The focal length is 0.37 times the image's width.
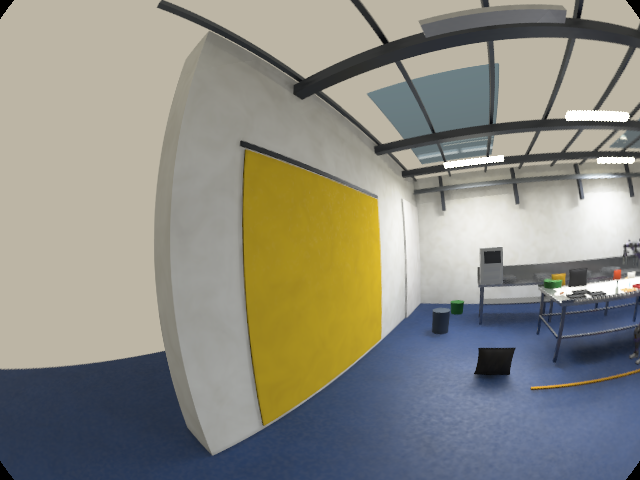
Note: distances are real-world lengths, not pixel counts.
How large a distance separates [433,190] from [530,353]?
4669 mm

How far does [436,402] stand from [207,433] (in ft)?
7.43

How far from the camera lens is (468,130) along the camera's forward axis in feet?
10.29

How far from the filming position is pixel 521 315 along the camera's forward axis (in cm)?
376.9

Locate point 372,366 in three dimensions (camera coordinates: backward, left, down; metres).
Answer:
(-3.009, -0.763, 1.838)

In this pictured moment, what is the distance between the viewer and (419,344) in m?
3.57

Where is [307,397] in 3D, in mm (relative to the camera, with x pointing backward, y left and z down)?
(-2230, 141, 1775)

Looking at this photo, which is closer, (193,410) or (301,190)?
(193,410)

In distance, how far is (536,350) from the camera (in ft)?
7.27

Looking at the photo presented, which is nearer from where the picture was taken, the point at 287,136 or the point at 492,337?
the point at 287,136

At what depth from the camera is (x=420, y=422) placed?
163.6 centimetres

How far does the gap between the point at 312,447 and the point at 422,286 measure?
594.3 cm

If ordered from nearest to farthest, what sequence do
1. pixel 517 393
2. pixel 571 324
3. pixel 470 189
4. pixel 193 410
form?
pixel 193 410 → pixel 517 393 → pixel 571 324 → pixel 470 189

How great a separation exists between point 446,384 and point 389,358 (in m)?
1.11

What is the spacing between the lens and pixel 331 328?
267.9 cm

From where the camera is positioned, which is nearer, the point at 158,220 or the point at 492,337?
the point at 158,220

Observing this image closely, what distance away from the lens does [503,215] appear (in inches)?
199.55

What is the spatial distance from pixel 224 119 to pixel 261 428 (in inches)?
110.84

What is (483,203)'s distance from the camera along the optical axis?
5.42 meters

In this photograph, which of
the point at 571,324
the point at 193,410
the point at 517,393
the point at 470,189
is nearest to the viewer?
the point at 193,410

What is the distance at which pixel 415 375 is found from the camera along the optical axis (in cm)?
257.4

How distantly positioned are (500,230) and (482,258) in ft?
6.95

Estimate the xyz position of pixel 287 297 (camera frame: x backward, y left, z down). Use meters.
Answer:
(-2.131, 0.304, 0.537)
